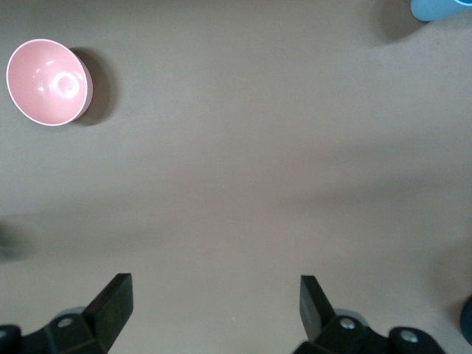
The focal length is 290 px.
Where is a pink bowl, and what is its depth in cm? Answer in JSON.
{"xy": [48, 82], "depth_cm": 49.7}
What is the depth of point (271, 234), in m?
0.561
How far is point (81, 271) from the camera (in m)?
0.601
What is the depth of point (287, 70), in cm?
49.0
